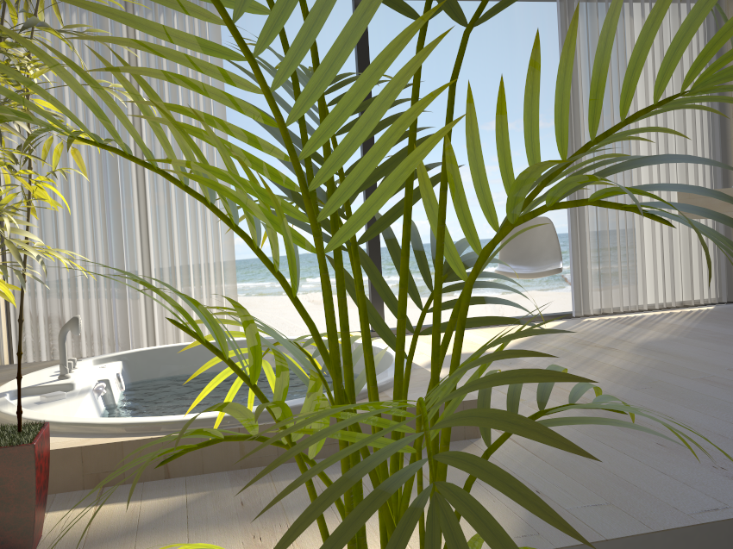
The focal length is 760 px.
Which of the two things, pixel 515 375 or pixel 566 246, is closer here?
pixel 515 375

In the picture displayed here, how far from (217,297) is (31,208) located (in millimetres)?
2322

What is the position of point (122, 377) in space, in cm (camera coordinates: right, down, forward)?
(-108, 45, 339)

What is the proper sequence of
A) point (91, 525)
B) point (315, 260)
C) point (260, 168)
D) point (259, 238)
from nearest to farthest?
point (260, 168) → point (259, 238) → point (91, 525) → point (315, 260)

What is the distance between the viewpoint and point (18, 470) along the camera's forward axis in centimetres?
168

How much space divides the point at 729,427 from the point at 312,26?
2.28m

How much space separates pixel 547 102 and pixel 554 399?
1285 cm

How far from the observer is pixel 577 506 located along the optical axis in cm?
186

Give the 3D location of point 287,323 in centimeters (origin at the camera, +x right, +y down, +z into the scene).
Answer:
(-154, 95, 1488)

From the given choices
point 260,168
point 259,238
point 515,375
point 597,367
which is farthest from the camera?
point 597,367

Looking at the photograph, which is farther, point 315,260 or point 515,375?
point 315,260

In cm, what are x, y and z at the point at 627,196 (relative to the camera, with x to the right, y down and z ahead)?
(167, -50, 488)

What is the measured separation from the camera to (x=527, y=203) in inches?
32.1

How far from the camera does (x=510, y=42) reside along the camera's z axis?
14.8m

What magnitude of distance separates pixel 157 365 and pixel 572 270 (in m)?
2.58

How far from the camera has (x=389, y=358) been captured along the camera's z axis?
10.4 feet

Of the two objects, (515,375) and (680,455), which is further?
(680,455)

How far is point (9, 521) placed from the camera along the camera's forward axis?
170cm

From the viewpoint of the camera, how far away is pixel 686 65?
493cm

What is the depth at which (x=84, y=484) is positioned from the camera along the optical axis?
7.13 ft

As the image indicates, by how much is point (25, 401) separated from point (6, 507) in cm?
120

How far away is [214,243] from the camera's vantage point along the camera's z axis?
4.29 metres

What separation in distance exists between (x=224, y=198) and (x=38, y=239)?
106cm
